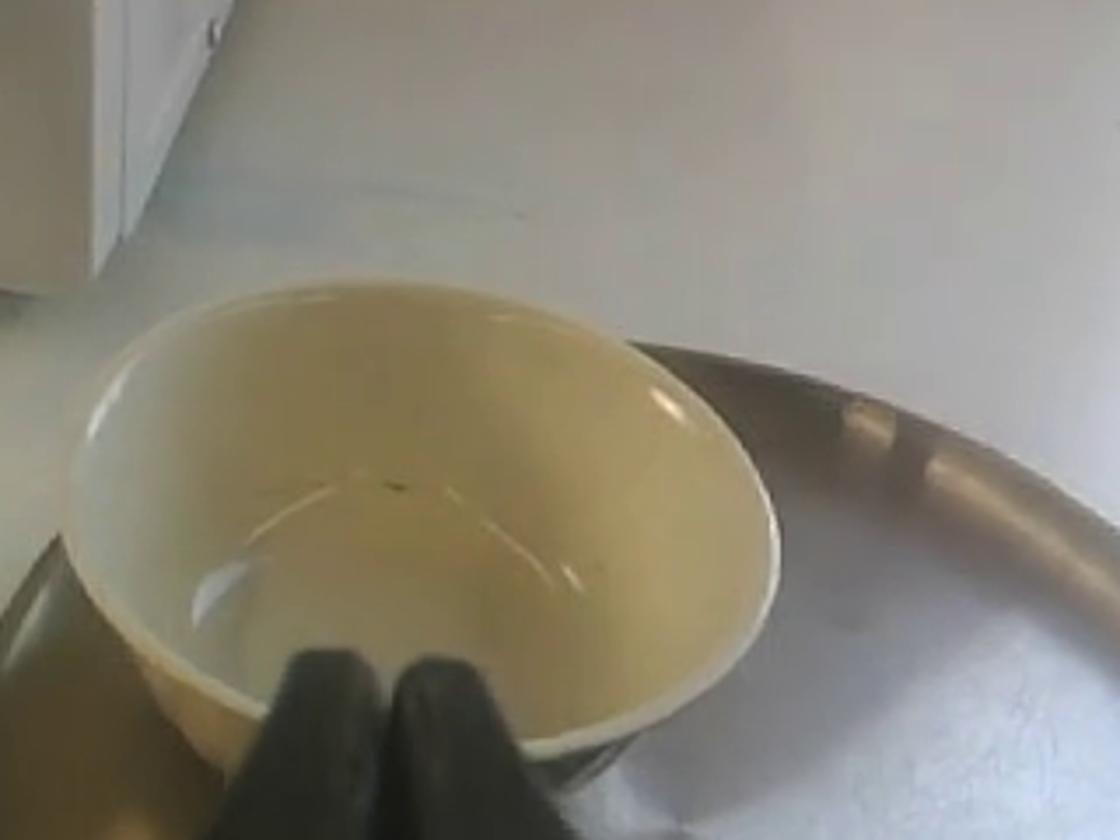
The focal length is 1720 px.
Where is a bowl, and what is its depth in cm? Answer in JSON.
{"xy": [397, 470], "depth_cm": 35.9}
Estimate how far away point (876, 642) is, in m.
0.348
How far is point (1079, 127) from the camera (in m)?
0.573
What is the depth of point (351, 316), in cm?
34.7
